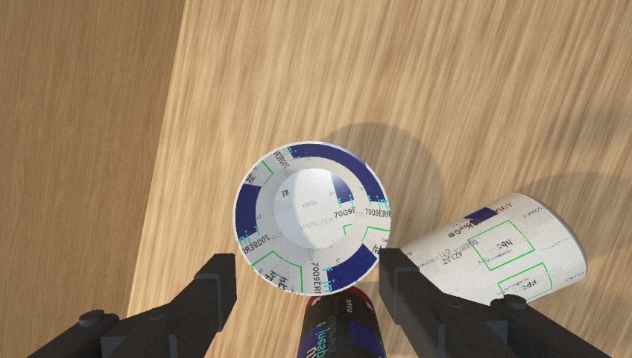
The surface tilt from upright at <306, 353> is 0 deg.
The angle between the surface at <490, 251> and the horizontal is 36 deg.
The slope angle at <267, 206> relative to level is 62 deg.
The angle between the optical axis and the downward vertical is 8 deg.
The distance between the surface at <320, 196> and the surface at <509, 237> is 148 mm.
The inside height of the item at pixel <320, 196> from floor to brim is 42 mm.
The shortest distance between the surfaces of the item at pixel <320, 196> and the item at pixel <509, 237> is 15 mm.
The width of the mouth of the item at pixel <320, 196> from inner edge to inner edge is 122 mm.
